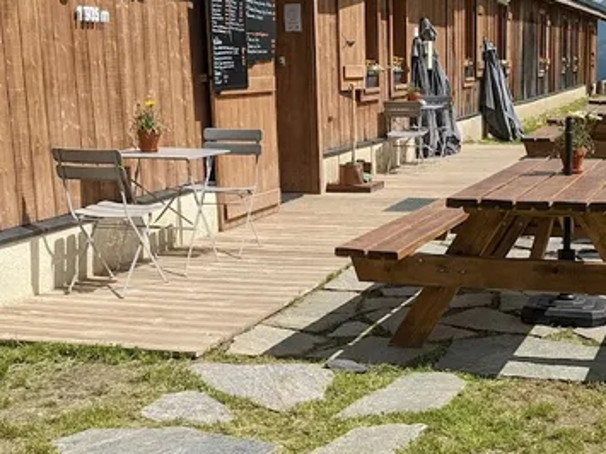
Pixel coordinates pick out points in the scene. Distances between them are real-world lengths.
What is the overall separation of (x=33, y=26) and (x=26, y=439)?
2858mm

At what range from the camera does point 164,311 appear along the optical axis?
218 inches

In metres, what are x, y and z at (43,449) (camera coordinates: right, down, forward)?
(-0.89, 0.77, 3.63)

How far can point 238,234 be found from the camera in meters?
7.81

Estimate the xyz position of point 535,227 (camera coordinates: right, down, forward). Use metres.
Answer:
(1.53, 0.00, 6.69)

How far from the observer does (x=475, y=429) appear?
361cm

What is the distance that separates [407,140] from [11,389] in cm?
886

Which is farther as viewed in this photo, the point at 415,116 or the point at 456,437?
the point at 415,116

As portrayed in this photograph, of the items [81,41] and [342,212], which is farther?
[342,212]

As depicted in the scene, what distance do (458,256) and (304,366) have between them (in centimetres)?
86

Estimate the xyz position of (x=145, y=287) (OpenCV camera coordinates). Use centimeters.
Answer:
(-91, 36, 616)

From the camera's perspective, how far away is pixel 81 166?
6015 millimetres

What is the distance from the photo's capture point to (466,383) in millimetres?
4161

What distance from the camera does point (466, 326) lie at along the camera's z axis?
16.8 ft

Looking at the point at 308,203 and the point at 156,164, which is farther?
the point at 308,203

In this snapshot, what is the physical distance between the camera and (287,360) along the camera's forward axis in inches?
183

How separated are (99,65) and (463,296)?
263 cm

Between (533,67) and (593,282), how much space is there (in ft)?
55.6

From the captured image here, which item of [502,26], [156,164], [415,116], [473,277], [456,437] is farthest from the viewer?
[502,26]

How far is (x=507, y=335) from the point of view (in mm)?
4929

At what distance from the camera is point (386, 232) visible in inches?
193

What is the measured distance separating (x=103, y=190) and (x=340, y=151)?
441cm

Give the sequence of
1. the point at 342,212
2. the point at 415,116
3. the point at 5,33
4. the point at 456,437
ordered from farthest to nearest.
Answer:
the point at 415,116, the point at 342,212, the point at 5,33, the point at 456,437
